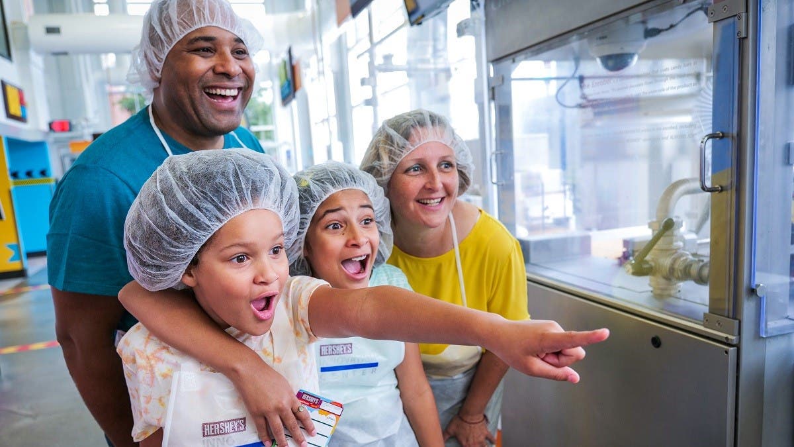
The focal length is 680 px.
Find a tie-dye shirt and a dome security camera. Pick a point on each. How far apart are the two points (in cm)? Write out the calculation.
Tie-dye shirt: at (269, 346), depth ~ 107.0 cm
Dome security camera: at (618, 46), depth ~ 168.3 cm
Difference across the image ~ 98.1 cm
Depth difference = 168.3 - 107.0 = 61.3 cm
Total distance = sqrt(difference across the image**2 + depth difference**2) = sqrt(98.1**2 + 61.3**2) = 115.7 cm
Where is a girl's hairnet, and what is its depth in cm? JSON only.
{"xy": [200, 209], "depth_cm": 99.3}
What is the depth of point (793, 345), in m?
1.383
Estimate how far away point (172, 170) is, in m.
1.017
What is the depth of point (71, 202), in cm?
114.9
